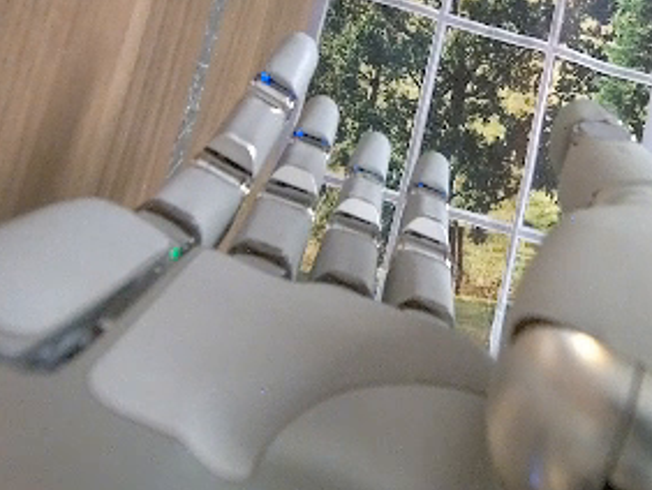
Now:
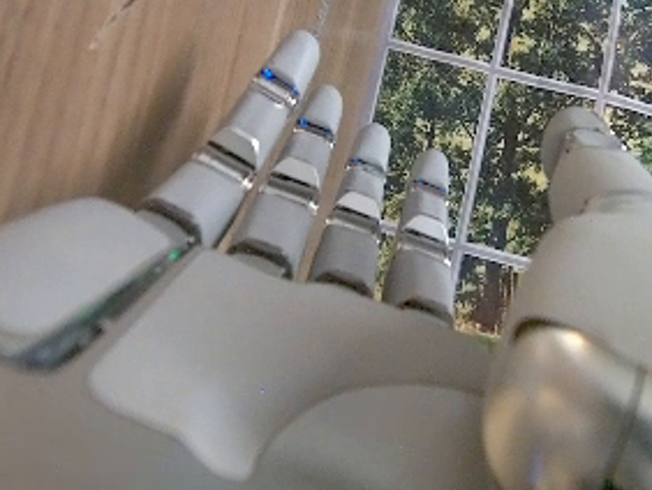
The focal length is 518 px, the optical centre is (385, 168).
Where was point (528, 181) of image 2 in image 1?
[475, 133]
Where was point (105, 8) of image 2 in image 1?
out of view
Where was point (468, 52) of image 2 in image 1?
out of view
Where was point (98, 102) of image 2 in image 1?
out of view
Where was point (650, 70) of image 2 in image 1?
[599, 25]
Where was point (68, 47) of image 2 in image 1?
out of view
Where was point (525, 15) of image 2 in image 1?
out of view
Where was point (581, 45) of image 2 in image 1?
out of view
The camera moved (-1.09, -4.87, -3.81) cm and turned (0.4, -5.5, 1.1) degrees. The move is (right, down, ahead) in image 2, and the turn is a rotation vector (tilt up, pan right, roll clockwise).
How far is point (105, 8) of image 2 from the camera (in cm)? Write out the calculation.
In image 1: out of view, so can't triangulate
Depth by eye: about 14.0 cm
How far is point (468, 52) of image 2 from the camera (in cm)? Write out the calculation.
In image 1: out of view, so can't triangulate
Depth by eye: about 62.1 cm
